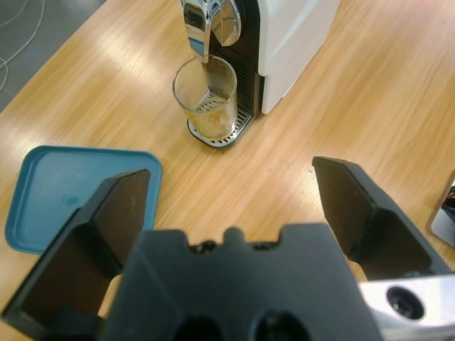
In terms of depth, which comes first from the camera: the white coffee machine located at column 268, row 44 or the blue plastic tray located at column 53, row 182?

The white coffee machine

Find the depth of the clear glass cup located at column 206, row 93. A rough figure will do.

About 32 centimetres

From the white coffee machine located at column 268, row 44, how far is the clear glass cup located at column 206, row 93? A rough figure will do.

About 14 centimetres

